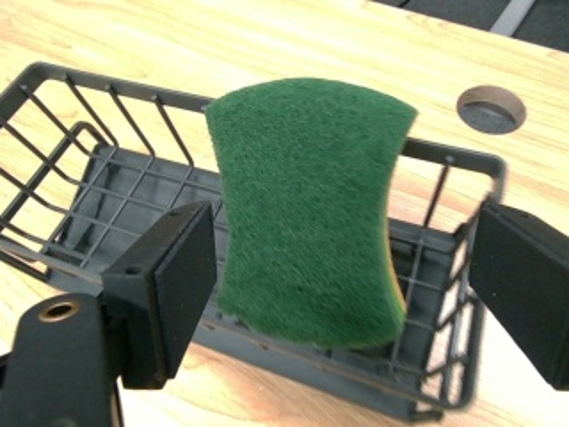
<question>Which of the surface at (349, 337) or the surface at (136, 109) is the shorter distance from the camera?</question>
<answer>the surface at (349, 337)</answer>
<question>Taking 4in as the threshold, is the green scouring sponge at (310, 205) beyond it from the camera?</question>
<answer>yes</answer>
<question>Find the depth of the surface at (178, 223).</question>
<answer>3.4in</answer>
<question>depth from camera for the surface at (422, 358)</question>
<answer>7.1in</answer>
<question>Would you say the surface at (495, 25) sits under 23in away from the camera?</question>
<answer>no</answer>
